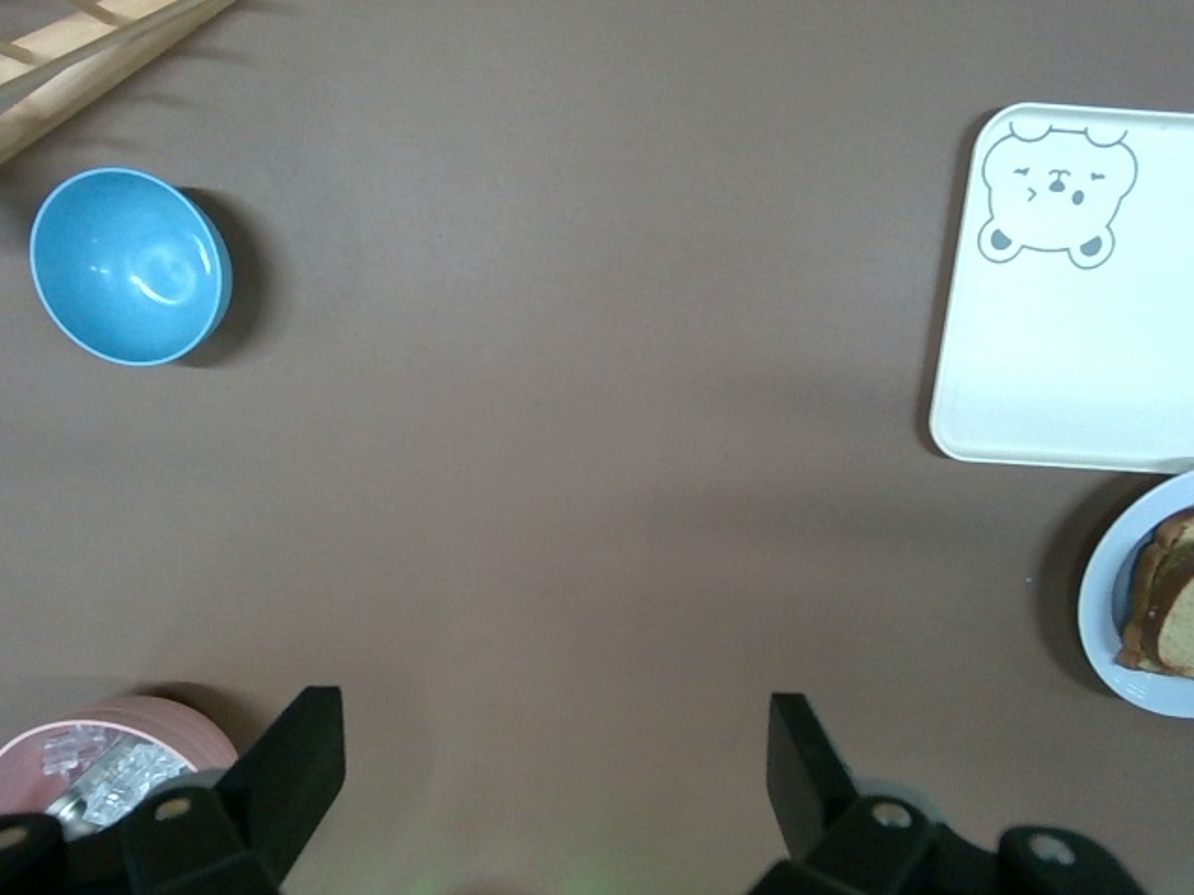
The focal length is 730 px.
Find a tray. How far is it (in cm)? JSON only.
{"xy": [1068, 358], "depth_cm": 56.6}
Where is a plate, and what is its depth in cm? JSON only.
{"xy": [1105, 597], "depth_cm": 58.2}
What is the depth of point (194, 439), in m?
0.584
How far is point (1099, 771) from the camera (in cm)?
64.6
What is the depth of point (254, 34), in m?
0.520
